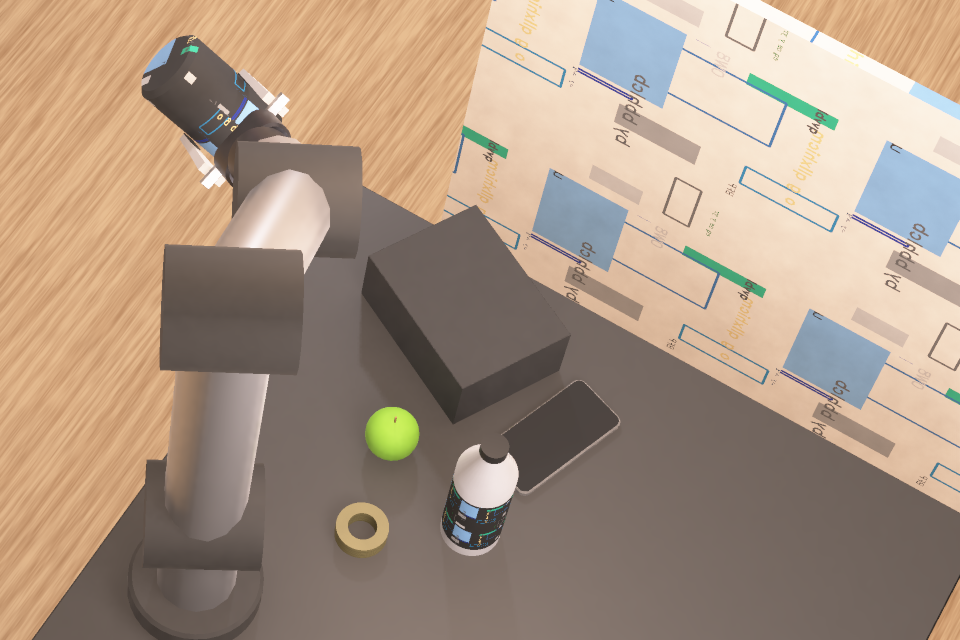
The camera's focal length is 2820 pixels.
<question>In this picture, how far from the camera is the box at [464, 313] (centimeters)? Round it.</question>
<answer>around 313 cm</answer>
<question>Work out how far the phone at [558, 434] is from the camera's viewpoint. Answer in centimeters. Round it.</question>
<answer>around 315 cm</answer>
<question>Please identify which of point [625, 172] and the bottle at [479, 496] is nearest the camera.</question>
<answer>the bottle at [479, 496]</answer>
